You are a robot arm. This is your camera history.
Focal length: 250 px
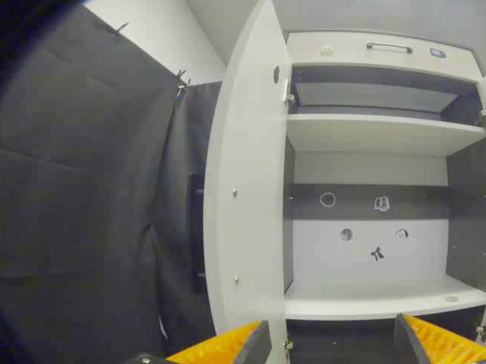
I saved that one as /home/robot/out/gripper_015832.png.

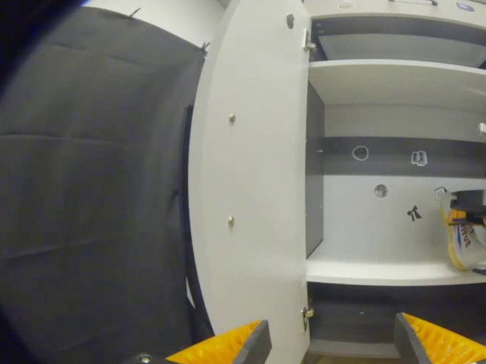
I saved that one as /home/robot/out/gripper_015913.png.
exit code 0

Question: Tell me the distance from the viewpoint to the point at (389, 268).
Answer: about 35.6 centimeters

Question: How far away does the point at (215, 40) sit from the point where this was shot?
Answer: about 18.3 centimeters

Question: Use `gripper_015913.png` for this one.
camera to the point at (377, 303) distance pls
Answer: about 48.8 centimeters

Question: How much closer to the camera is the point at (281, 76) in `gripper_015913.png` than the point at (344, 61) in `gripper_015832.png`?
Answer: 15.7 centimeters

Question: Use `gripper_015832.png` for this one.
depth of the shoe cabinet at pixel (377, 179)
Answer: about 60.8 centimeters

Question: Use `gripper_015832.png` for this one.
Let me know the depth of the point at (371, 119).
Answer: about 42.8 centimeters

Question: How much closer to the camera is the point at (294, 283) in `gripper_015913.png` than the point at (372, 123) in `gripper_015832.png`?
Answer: 10.3 centimeters

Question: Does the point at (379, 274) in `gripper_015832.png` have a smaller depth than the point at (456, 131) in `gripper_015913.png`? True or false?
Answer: false

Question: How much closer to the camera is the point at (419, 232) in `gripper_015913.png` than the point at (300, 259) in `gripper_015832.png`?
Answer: 16.0 centimeters

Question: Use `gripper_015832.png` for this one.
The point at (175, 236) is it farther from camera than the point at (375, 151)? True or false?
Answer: true

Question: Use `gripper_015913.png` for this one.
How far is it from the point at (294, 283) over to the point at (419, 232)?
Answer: about 40.6 centimeters

